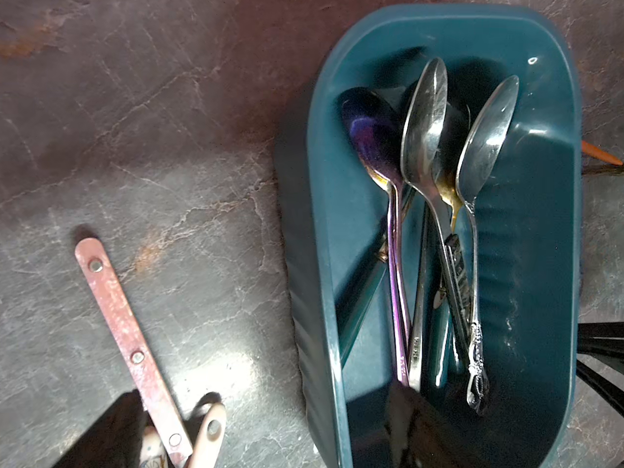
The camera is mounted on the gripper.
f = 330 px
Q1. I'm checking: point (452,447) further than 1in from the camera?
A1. Yes.

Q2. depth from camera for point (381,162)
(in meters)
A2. 0.193m.

